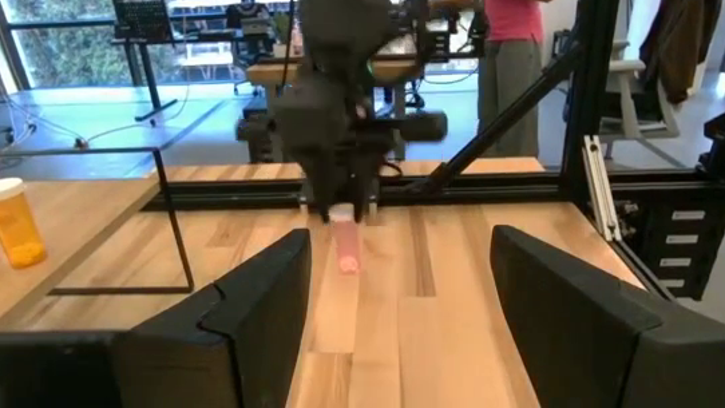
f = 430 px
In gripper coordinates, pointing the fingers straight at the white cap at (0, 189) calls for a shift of 10.1in left and 2.2in down.
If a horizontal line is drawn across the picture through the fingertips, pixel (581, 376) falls below it.
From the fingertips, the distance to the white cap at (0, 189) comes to 12.4in.
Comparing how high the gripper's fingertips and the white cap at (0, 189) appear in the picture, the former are lower.
